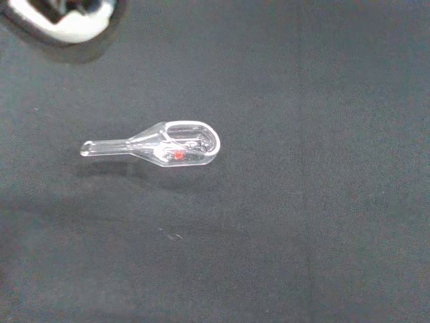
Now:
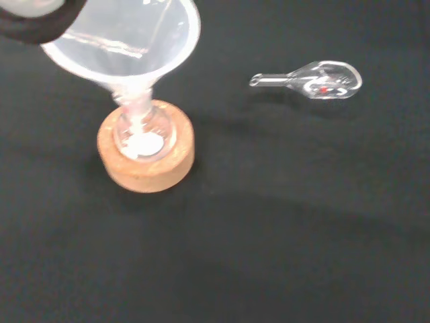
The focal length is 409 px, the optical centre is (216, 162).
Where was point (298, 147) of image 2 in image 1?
[140, 234]
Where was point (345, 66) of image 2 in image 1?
[201, 125]
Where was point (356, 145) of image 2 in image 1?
[213, 225]
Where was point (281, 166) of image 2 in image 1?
[115, 264]
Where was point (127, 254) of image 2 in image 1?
out of view
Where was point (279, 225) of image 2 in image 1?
out of view
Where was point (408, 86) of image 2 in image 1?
[278, 145]
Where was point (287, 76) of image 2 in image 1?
[129, 141]
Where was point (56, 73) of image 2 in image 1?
out of view
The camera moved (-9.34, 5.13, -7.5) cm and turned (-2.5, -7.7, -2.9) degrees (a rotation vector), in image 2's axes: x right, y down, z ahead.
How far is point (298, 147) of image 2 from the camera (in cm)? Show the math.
Match in image 1: (140, 234)
Lens distortion: small
Without the rotation = (140, 234) rotated by (2.5, 7.7, 2.9) degrees = (193, 212)
Shift in x = 193 - 298 = -105 px
Pixels from centre = 193 - 216 = -23 px
Depth = (focal length · move right - pixels from centre · move ahead) / shift = (409 · (-9.34) - (-23) · (-7.5)) / (-105) = (-3820.06 - 172.5) / (-105) = -3992.56 / (-105) = 38.0 cm
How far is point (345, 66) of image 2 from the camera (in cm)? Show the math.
Match in image 1: (201, 125)
Lens distortion: small
Without the rotation = (201, 125) rotated by (2.5, 7.7, 2.9) degrees = (259, 107)
Shift in x = 259 - 345 = -86 px
Pixels from centre = 259 - 216 = 43 px
Depth = (focal length · move right - pixels from centre · move ahead) / shift = (409 · (-9.34) - 43 · (-7.5)) / (-86) = (-3820.06 - (-322.5)) / (-86) = -3497.56 / (-86) = 40.7 cm
